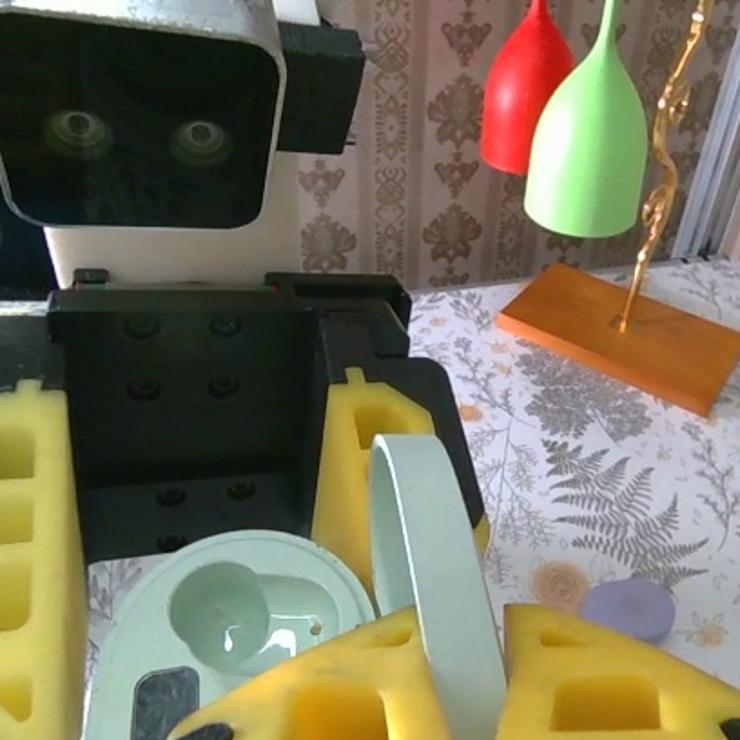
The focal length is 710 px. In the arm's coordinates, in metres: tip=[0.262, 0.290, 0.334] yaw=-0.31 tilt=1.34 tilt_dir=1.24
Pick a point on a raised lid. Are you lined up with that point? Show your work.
Raised lid: at (434, 554)
Spot straight below the gripper: (474, 641)
Offset right in the image: about -0.006 m
Offset up in the image: about 0.000 m
Image right, in the arm's axes = (cos(yaw), sin(yaw)) = (cos(-0.31), sin(-0.31)) = (0.952, -0.305)
Image up, in the arm's axes = (-sin(yaw), cos(yaw)) = (0.305, 0.952)
Move = offset right * image right + offset up * image up = -0.006 * (0.952, -0.305) + 0.000 * (0.305, 0.952) = (-0.006, 0.002) m
New position = tip + move = (0.262, 0.290) + (-0.006, 0.002) = (0.256, 0.292) m
Length of the move = sqrt((-0.006)^2 + 0.002^2) = 0.006 m
Lined up (within 0.02 m)? 0.006 < 0.02, so yes
